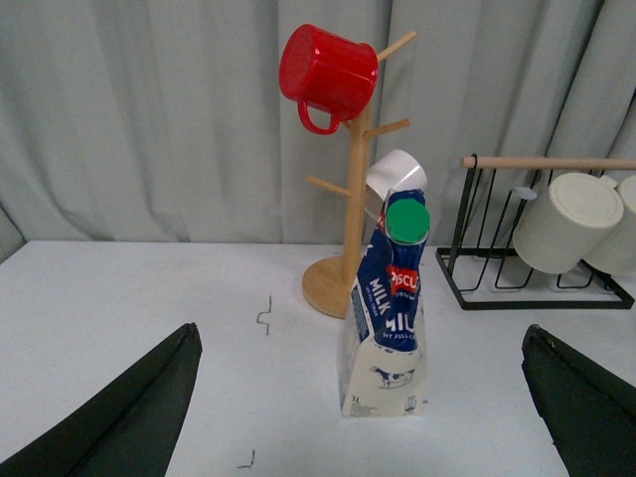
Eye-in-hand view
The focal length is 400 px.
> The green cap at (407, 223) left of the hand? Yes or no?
No
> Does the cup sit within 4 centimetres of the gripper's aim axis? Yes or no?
Yes
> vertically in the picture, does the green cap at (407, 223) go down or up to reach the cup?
Up
